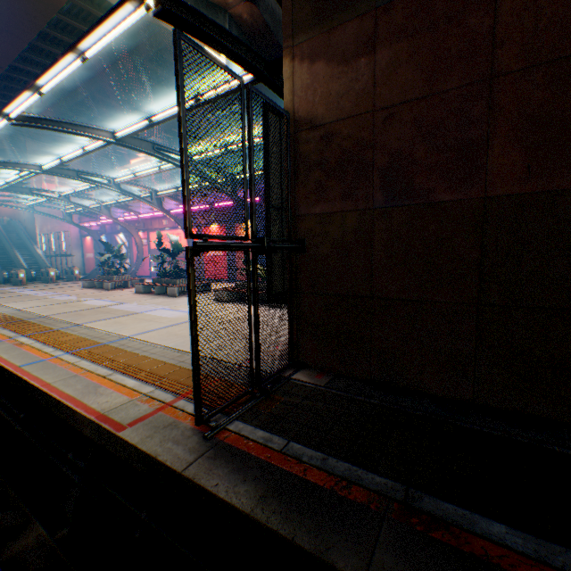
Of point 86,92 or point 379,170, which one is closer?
point 379,170

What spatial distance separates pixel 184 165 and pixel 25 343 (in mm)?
8051

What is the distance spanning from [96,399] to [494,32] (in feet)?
25.7

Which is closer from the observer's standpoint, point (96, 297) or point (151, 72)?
point (96, 297)

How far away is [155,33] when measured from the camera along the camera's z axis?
1836 cm

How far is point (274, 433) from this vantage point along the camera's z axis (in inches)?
147

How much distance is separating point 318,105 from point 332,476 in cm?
558

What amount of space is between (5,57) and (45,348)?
65.9ft

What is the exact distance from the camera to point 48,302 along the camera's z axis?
14609mm

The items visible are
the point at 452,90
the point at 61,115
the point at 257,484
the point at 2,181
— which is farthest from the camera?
the point at 2,181

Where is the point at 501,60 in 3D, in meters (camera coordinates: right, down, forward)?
(2.79, -2.91, 3.68)

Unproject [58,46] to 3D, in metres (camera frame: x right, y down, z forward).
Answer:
(-14.46, -15.20, 18.19)

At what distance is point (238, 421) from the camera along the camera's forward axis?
3994mm

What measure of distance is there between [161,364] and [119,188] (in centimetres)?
1630

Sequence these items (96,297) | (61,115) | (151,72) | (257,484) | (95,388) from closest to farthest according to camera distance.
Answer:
(257,484) < (95,388) < (96,297) < (151,72) < (61,115)

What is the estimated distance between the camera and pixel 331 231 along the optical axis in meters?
5.17

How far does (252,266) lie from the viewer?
4637mm

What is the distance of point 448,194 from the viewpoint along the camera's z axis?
415cm

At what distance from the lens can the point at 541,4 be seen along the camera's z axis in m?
3.44

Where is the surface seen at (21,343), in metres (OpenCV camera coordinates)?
(-7.32, 1.60, 7.93)

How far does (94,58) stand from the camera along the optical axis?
22344 millimetres

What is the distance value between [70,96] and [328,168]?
103 ft

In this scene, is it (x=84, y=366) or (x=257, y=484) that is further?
(x=84, y=366)
